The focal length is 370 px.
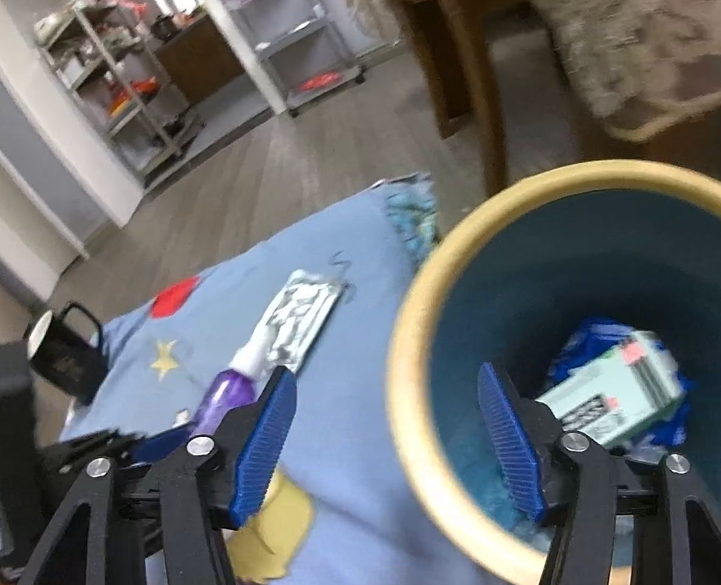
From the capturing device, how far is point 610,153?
237mm

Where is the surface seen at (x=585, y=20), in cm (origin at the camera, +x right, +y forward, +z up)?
(13.9, 15.7, 17.3)

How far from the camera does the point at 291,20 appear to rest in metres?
1.230

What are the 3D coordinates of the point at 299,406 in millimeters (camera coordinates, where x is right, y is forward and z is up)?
(-43, 247, -79)

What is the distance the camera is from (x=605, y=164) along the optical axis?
0.665 ft

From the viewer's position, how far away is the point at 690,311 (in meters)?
0.209

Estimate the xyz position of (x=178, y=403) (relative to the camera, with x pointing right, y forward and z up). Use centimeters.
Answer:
(-17.3, 31.4, -10.6)

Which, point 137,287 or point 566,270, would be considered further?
point 137,287

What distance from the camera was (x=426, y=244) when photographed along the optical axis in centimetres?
34.0

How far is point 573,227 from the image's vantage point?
23.1 centimetres

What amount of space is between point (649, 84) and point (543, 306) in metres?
0.189

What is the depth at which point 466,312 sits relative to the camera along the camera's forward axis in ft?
0.768

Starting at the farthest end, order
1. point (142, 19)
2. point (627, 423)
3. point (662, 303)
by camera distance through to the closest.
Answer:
point (142, 19) > point (662, 303) > point (627, 423)

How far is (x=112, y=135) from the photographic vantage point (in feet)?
5.951

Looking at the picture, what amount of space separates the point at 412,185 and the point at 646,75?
0.278m

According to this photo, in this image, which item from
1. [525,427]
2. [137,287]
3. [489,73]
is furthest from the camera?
[137,287]

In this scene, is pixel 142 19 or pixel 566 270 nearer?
pixel 566 270

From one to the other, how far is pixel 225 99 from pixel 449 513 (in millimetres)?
3162

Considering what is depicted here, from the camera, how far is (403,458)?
164 mm

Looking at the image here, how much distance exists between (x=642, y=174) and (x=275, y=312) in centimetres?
29.7

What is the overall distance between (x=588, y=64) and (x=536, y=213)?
0.120 metres

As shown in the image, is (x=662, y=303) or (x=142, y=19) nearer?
(x=662, y=303)

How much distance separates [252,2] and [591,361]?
5.407 feet
